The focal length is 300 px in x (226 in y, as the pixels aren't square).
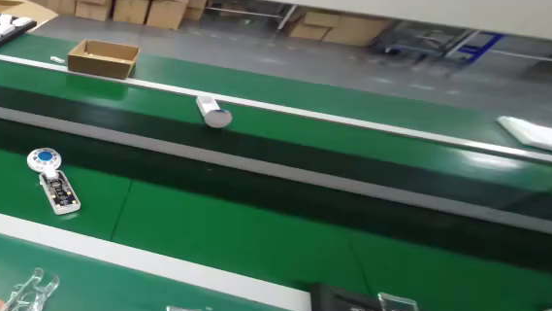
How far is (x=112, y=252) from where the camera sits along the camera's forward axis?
0.42 metres

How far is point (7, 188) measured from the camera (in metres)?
0.42

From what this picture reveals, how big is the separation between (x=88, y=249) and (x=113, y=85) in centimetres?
75.5

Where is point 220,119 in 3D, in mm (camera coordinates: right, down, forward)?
(-118, -120, 826)

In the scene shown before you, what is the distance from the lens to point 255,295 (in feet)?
1.66

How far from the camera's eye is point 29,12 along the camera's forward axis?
3.655 feet

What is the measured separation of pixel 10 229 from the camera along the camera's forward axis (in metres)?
0.35

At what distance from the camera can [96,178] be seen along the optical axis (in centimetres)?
52.9

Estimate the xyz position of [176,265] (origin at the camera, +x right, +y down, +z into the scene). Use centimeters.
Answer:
(-13.1, 22.7, 47.3)

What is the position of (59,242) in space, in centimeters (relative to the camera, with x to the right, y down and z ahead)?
(-29.0, 18.4, 38.3)

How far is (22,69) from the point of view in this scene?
0.76 metres

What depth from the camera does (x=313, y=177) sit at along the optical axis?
78.6 centimetres

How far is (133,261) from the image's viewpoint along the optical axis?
1.426 ft
